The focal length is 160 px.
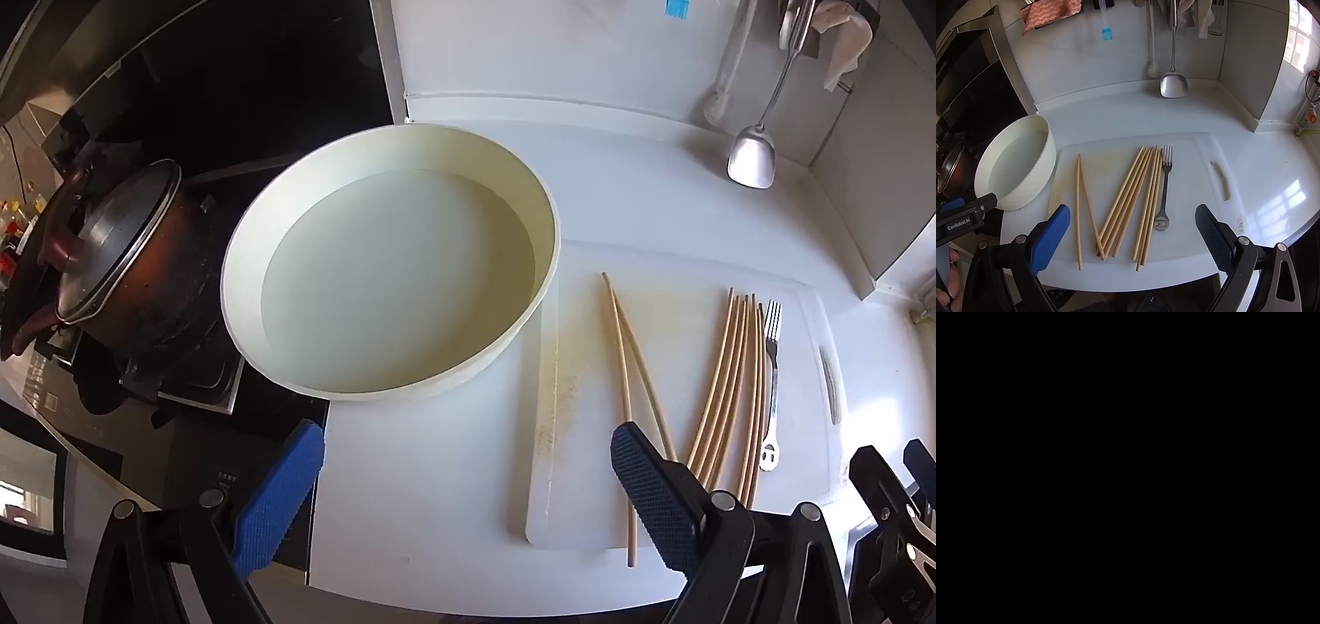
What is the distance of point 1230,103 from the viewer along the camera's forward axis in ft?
1.487

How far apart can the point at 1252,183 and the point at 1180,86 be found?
357mm

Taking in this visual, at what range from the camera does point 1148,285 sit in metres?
0.184

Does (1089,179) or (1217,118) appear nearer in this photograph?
(1089,179)

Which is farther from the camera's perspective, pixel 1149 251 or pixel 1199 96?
pixel 1199 96

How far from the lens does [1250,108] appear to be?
1.214 feet

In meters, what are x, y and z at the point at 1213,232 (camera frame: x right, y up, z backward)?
(0.050, -0.044, -0.074)

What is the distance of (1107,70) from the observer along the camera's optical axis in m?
0.478

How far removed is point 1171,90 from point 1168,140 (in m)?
0.206

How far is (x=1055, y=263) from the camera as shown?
0.217 meters

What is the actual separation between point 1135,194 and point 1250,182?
263 mm

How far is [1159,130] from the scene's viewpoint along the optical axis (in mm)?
392

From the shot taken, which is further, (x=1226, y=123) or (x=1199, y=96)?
(x=1199, y=96)

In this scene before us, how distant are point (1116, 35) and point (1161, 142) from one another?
1.202ft

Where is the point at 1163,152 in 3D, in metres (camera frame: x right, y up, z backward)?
(0.077, 0.008, -0.333)

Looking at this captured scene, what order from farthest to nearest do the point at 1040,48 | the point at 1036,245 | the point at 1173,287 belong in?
the point at 1040,48 > the point at 1173,287 > the point at 1036,245

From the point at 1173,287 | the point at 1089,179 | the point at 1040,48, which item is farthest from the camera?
the point at 1040,48

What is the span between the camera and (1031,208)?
0.293 metres

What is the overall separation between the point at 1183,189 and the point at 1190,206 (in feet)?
0.118

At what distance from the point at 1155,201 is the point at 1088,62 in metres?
0.470

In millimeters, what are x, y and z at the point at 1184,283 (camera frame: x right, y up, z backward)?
(90, -205, -179)

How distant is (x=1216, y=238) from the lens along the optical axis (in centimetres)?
6.8

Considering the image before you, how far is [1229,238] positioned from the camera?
0.201ft
